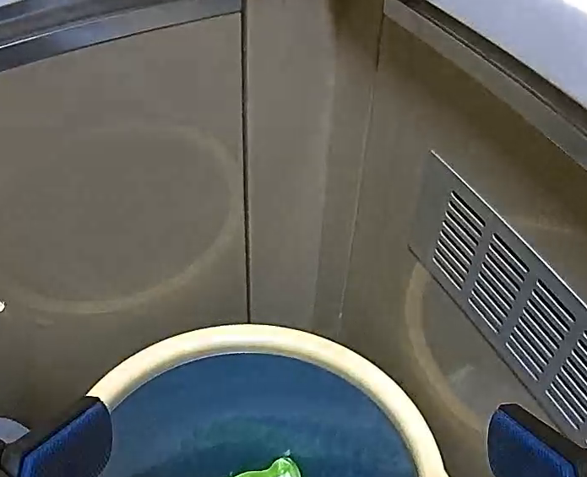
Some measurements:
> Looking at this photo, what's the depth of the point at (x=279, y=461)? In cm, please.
Roughly 61.2 centimetres.
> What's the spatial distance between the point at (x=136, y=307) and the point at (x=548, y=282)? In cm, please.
Roughly 31.5 centimetres.
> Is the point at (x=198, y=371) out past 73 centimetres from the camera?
No.
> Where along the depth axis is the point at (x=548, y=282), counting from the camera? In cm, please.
Roughly 30.3 centimetres.
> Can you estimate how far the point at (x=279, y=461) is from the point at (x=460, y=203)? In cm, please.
Roughly 37.4 centimetres.
